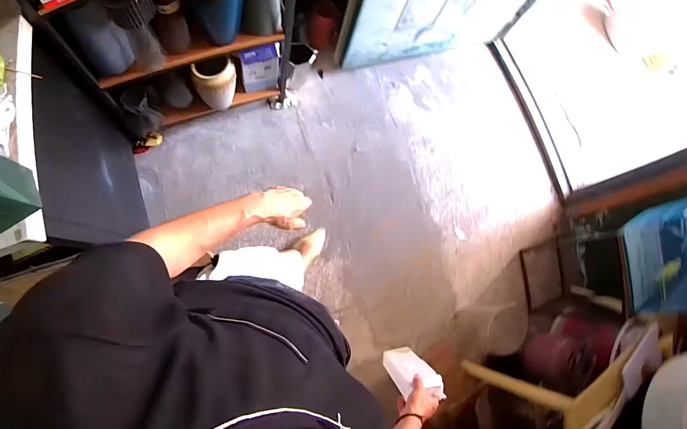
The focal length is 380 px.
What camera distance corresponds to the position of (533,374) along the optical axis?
1179mm

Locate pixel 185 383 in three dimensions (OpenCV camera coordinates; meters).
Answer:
(-0.082, 0.095, 0.176)

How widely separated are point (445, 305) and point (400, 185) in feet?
1.728

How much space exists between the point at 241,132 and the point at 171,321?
124.2 centimetres

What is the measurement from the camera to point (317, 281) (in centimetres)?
139.9

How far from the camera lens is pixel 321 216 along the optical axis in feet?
4.664

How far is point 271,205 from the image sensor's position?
1.695 feet

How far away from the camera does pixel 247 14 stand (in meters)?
0.866

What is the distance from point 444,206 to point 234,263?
1.106m

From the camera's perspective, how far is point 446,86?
1641 mm

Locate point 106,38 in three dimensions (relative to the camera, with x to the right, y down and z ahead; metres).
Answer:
(-0.554, -0.426, 0.689)

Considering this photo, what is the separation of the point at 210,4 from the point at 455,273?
132.3 cm

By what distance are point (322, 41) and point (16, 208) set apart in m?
1.306

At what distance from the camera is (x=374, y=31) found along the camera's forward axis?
127.4cm

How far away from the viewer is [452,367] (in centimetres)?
127.5

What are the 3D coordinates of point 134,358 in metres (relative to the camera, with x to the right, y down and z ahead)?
(-0.102, 0.076, 0.158)

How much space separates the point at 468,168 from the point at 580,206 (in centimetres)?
64.4

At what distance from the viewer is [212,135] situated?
1342mm
